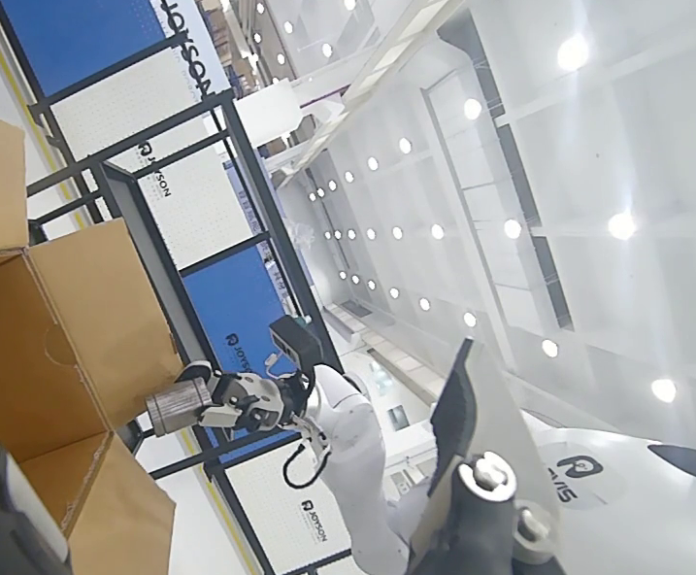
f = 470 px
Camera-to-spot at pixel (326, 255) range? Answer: 6.71 m
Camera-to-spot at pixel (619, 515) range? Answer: 0.40 m
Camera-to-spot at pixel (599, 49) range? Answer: 4.62 m
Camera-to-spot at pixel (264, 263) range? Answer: 3.24 m
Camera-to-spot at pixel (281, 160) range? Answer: 6.05 m
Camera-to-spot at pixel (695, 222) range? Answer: 4.49 m
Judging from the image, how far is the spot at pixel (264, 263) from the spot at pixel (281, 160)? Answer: 3.18 m
